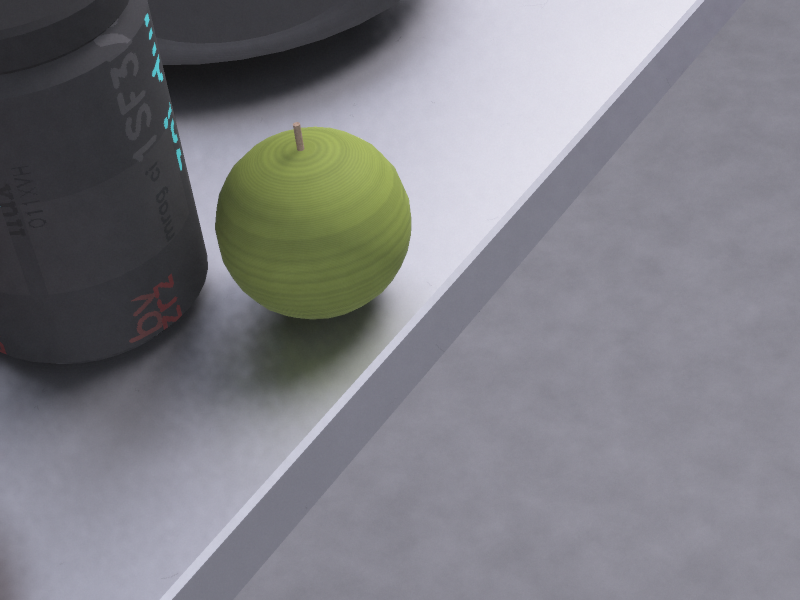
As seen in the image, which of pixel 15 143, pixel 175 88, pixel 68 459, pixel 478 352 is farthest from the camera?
pixel 478 352

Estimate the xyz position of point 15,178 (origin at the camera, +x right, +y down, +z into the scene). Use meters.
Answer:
(-0.122, -0.039, 0.489)

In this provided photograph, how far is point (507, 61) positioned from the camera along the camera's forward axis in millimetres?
673

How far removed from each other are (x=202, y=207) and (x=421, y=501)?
1140 millimetres

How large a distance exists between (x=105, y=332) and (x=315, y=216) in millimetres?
87

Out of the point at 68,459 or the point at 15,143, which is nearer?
the point at 15,143

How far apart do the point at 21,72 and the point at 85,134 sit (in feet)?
0.094

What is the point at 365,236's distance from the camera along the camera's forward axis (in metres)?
0.517

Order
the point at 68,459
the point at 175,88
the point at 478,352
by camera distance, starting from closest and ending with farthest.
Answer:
the point at 68,459 → the point at 175,88 → the point at 478,352

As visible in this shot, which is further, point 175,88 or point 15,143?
point 175,88

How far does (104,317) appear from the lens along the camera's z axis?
0.531 m

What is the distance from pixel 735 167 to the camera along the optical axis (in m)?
2.128

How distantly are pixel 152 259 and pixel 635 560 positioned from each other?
1.178 meters

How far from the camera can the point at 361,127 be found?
2.118 ft

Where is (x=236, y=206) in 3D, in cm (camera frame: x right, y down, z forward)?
(-5.5, -3.2, 52.2)

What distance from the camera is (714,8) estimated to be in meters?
0.713

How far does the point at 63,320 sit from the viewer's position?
0.528m

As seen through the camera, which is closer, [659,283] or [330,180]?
[330,180]

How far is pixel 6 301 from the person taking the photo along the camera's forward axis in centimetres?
52.6

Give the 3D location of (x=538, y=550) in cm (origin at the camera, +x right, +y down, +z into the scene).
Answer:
(14.8, 26.8, 164.7)

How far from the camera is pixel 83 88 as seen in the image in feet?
1.574

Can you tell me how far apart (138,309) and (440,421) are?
1289 mm

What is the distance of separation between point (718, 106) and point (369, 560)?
951 mm
